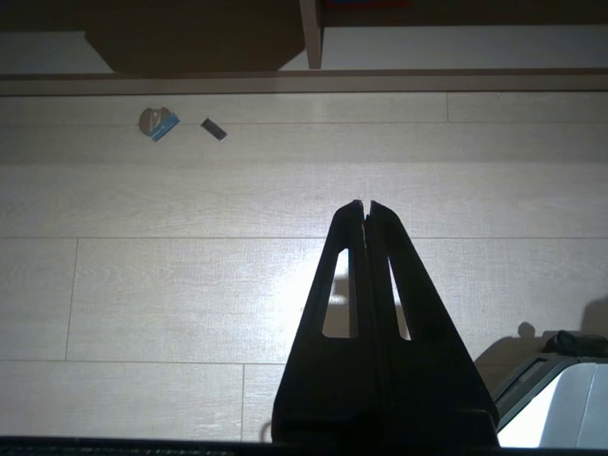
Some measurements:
More than 50 centimeters between the camera and the spot at (286,304)? Write 1 for yes and 0 for no.
1
Need depth of the spot at (291,84) from the camera. No need to be exact.
Seen from the camera, the spot at (291,84) lies at a depth of 69 centimeters.
I'd like the distance from the camera to the spot at (482,62). No need to be exact.
Looking through the camera, the spot at (482,62) is about 62 centimeters away.
Say how far the spot at (221,235) is from the spot at (482,62). No need to be exact.
Going straight from the spot at (221,235) to the spot at (482,62) covers 49 centimeters.
